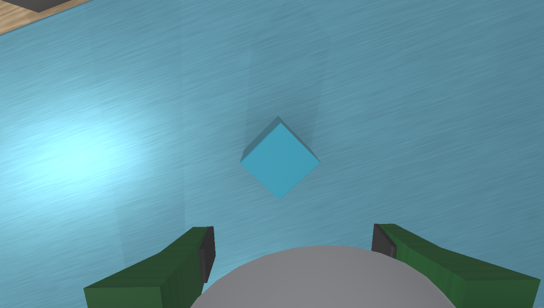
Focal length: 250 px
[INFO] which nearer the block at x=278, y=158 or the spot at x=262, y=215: the block at x=278, y=158
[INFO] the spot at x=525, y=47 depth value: 20.9 centimeters
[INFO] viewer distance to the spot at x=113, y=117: 21.3 centimeters
